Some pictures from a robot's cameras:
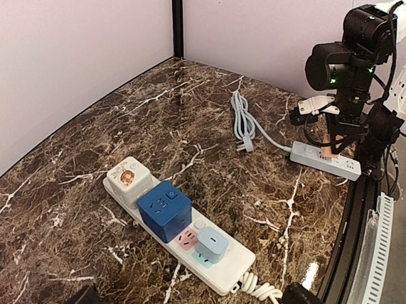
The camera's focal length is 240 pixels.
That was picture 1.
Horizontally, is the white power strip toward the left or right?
Right.
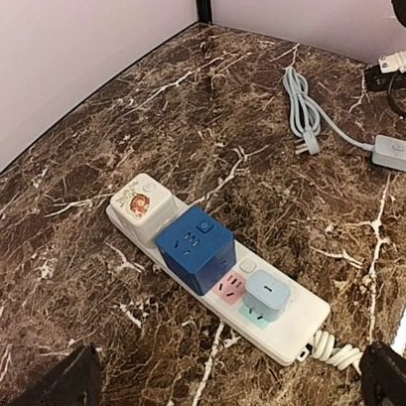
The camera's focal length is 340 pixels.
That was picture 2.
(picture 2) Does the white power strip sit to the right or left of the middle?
Right.
